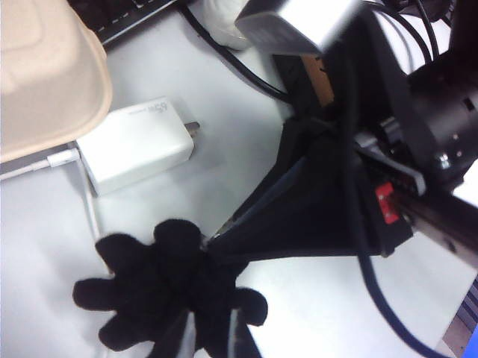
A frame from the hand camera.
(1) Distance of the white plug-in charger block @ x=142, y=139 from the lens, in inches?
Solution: 8.6 in
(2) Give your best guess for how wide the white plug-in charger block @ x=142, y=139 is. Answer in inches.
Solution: 1.8 in
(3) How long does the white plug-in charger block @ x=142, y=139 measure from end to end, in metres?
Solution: 0.067 m
